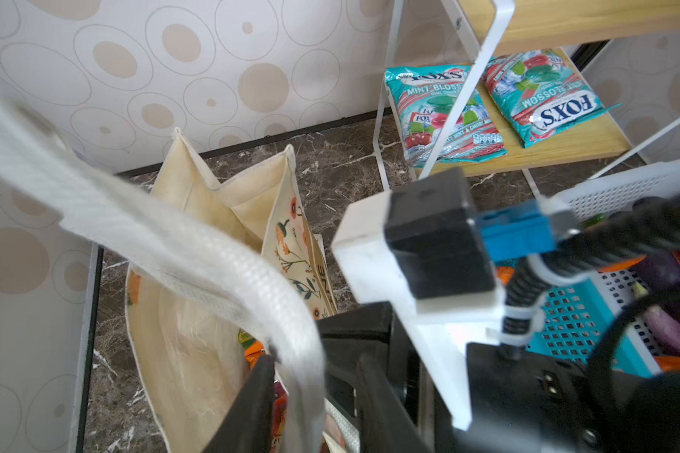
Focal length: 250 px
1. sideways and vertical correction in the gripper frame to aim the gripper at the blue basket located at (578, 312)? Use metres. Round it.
Right 0.37 m and down 0.16 m.
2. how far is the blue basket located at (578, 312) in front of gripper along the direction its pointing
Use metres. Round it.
0.20 m.
